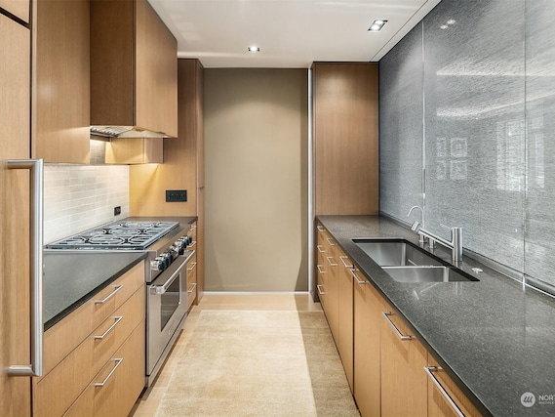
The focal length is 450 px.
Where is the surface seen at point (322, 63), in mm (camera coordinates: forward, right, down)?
(4497, 450, -1448)

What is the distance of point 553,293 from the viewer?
1.70 metres

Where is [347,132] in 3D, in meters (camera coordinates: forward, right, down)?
(4.53, 0.71, -0.77)

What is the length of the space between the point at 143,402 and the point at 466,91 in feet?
8.43

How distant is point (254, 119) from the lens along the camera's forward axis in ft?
16.1

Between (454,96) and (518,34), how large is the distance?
713 millimetres

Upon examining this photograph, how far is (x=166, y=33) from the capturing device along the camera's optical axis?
135 inches

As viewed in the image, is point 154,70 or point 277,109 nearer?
point 154,70

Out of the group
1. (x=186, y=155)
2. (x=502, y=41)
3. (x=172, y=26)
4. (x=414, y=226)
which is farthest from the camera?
(x=186, y=155)

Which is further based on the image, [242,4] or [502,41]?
[242,4]

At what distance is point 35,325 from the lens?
3.36ft

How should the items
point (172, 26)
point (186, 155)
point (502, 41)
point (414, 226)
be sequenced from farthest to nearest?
1. point (186, 155)
2. point (172, 26)
3. point (414, 226)
4. point (502, 41)

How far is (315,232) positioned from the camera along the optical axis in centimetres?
461

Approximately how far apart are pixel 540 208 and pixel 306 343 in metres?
2.22

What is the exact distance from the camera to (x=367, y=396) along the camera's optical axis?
2.15 m

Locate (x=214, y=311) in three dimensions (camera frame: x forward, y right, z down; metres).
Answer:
(4.39, -0.62, 1.00)

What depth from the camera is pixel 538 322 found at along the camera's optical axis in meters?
1.40

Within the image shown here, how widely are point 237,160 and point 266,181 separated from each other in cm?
39

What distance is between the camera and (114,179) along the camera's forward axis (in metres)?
3.93

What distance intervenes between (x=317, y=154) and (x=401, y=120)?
99cm

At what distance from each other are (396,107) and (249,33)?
1414 millimetres

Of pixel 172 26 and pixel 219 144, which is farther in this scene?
pixel 219 144

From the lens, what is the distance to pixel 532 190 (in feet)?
6.08
